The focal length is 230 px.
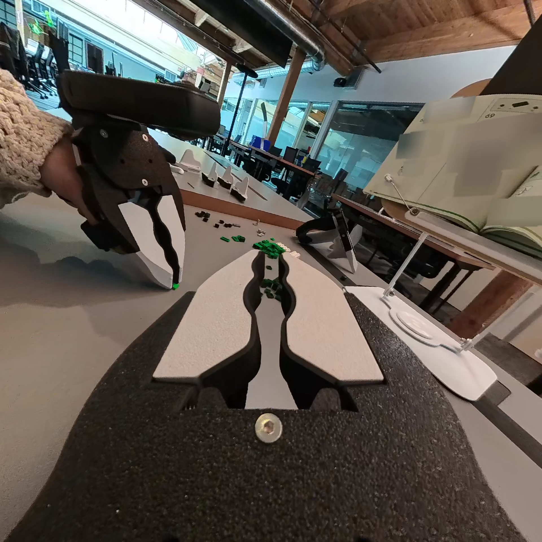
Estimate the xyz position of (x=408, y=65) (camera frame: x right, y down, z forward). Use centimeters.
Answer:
(235.1, -351.8, 388.5)

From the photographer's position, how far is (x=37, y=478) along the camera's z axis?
0.102 m

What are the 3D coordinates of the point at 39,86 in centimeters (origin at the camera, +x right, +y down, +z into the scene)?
(-416.5, -331.6, 409.4)

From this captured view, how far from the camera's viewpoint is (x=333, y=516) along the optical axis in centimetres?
3.8

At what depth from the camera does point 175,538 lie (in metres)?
0.036

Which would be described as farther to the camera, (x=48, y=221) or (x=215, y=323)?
(x=48, y=221)

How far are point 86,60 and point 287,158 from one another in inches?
128.33

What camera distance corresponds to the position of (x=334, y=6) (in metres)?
3.693

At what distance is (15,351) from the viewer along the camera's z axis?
0.461 ft

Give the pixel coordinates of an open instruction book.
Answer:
(469, 176)

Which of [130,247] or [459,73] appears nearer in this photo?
[130,247]

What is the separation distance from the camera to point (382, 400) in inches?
2.30

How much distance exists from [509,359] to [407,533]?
3.365m

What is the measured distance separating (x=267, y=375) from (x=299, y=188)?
380.9cm

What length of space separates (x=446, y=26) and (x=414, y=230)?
3977 mm

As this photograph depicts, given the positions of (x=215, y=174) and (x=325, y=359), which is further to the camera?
(x=215, y=174)

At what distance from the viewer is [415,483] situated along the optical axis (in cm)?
4.2

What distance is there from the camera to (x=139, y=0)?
485.4 centimetres
